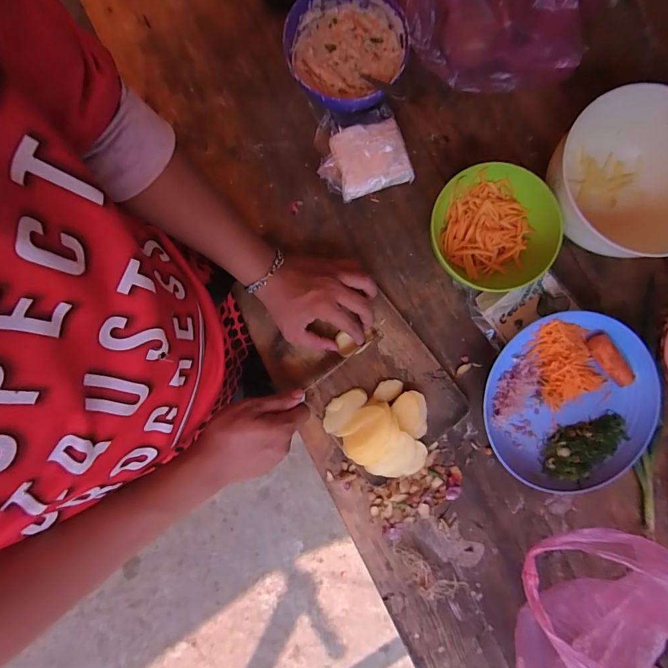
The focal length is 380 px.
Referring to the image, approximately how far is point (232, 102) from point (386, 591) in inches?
26.74

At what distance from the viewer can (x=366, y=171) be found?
476mm

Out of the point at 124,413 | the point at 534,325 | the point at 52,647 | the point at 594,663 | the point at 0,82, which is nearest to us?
the point at 0,82

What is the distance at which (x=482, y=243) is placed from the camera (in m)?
0.473

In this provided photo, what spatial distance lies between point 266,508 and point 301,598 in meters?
0.302

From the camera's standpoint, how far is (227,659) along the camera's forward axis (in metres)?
1.312

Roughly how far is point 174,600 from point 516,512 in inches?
49.75

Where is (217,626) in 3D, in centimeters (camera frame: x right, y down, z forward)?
(-37.1, 93.3, 132.2)

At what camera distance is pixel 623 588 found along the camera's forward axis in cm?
34.5

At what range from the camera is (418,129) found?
19.96 inches

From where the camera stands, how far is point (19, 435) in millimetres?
227

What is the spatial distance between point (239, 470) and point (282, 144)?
1.369 ft

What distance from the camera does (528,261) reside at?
0.461 meters

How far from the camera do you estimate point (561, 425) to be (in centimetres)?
49.0

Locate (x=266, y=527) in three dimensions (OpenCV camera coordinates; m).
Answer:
(-0.218, 0.630, 1.320)

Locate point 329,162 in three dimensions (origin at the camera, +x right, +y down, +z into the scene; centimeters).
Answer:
(-0.5, -22.0, 47.0)

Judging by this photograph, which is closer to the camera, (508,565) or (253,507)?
(508,565)

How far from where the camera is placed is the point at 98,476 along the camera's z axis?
0.984 ft

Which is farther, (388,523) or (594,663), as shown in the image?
(388,523)

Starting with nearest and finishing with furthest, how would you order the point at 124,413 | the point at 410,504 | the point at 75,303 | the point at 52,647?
1. the point at 75,303
2. the point at 124,413
3. the point at 410,504
4. the point at 52,647

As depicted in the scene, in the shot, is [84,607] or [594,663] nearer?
[594,663]

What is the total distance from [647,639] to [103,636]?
155.6 centimetres

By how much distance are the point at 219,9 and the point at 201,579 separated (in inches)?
59.32
